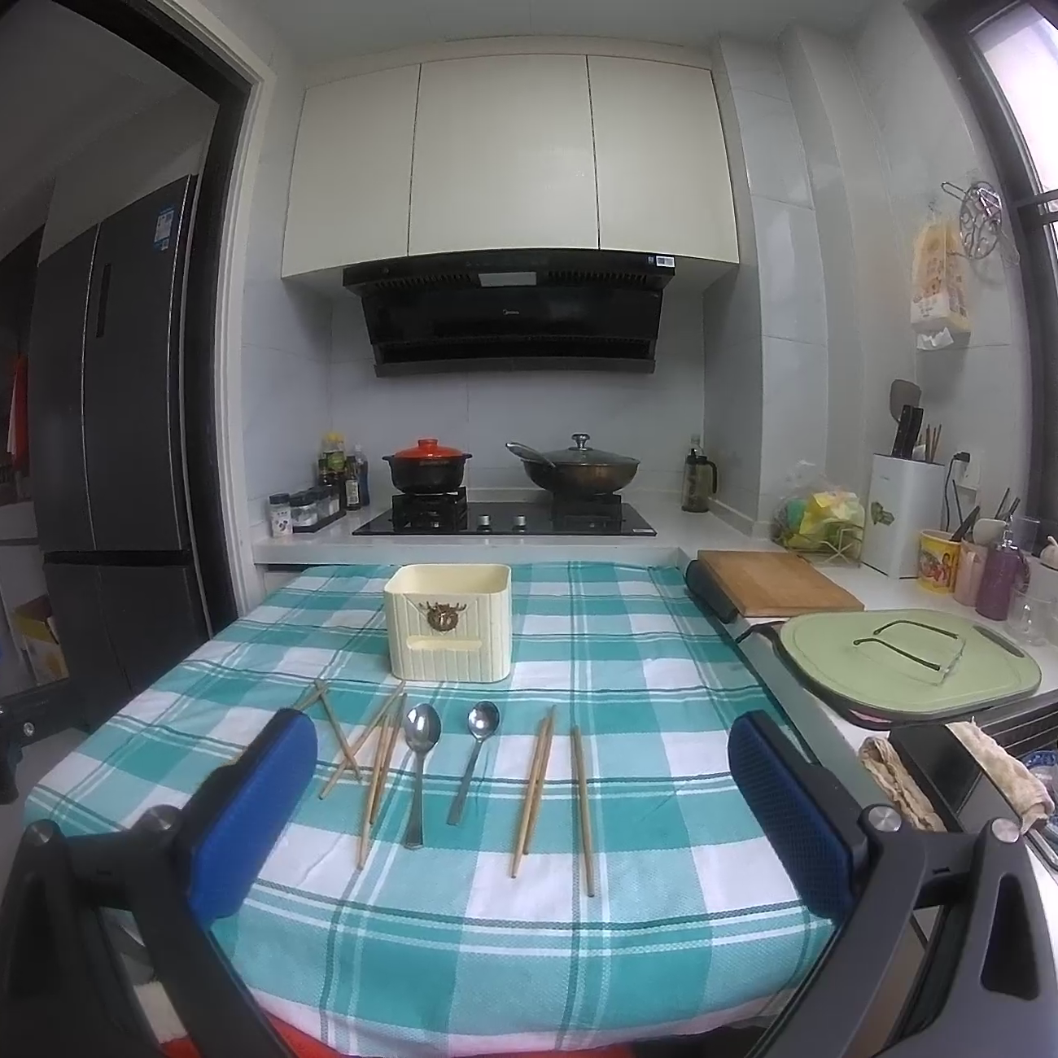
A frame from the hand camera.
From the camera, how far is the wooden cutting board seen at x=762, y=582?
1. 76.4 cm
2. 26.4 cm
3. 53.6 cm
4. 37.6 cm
1. 76.4 cm
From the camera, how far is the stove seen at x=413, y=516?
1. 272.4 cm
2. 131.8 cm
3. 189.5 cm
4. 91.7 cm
2. 131.8 cm
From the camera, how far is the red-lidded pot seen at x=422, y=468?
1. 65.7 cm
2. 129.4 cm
2. 129.4 cm
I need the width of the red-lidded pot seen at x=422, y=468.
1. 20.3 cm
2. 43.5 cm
1. 20.3 cm
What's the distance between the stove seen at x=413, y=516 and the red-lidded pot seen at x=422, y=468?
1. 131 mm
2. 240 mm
1. 131 mm
